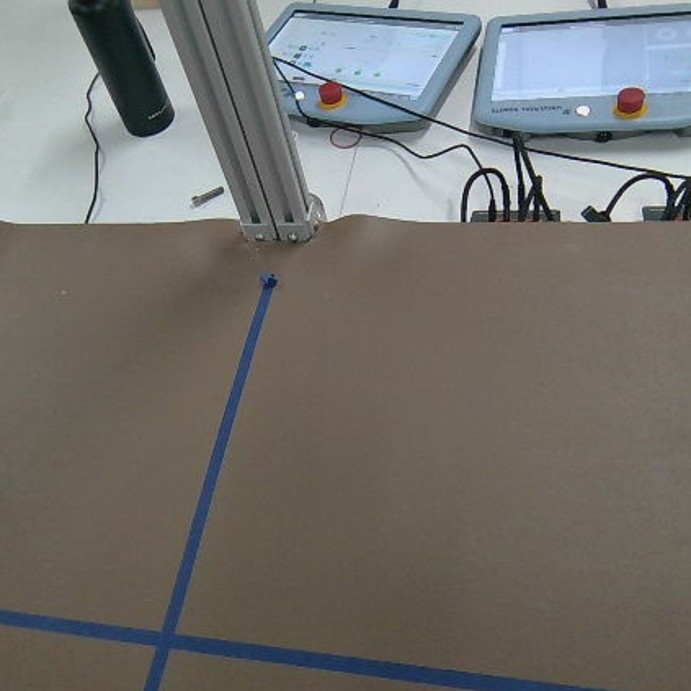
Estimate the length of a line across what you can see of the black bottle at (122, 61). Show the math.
Actual size ≈ 6.9 cm
Edges: (100, 72), (149, 49)
Size in the image = √((149 - 100)² + (72 - 49)²) = 54 px
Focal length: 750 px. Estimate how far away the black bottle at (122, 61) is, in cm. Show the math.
Depth = focal length × actual size / size in the image = 750 × 6.9 / 54 = 95.8 cm
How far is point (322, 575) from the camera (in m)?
0.52
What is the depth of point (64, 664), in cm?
52.0
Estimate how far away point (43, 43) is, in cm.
121.9
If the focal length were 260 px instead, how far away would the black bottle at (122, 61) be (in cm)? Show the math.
Depth = focal length × actual size / size in the image = 260 × 6.9 / 54 = 33.2 cm
